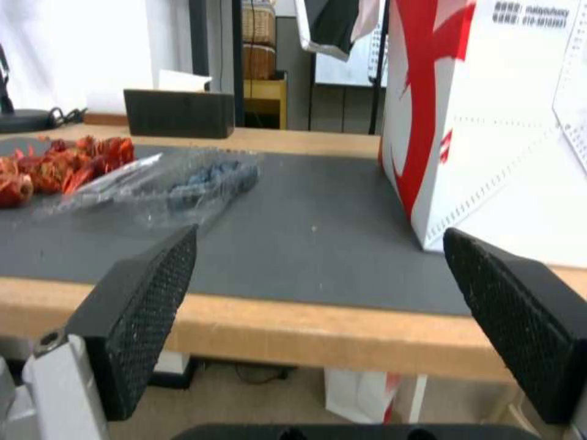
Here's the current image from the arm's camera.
Prompt: What is the depth value of the spot at pixel (388, 161)?
Response: About 43.0 centimetres

Prompt: Depth estimate for the spot at pixel (83, 366), please.
Response: About 6.3 centimetres

Prompt: What depth would a depth sensor at the camera report for the spot at pixel (436, 200)?
Response: About 27.2 centimetres

Prompt: What distance separates the spot at pixel (359, 268) from the camera?
Response: About 26.0 centimetres

Prompt: What's the depth to the spot at pixel (48, 289)?
Response: About 22.4 centimetres

